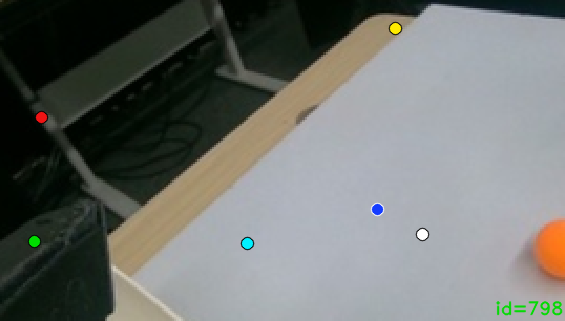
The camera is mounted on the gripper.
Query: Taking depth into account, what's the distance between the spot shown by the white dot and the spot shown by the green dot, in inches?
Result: Close to 14.1 inches.
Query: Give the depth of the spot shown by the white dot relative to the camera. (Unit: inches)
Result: The camera is 15.5 inches from the spot shown by the white dot.
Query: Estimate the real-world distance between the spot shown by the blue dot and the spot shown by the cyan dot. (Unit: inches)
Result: Best guess: 4.7 inches.
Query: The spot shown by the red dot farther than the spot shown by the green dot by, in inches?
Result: Just about 58.8 inches.
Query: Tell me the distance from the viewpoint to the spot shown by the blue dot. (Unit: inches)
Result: Depth: 16.8 inches.
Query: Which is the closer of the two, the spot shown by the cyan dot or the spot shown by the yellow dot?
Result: It looks like the spot shown by the cyan dot is nearer.
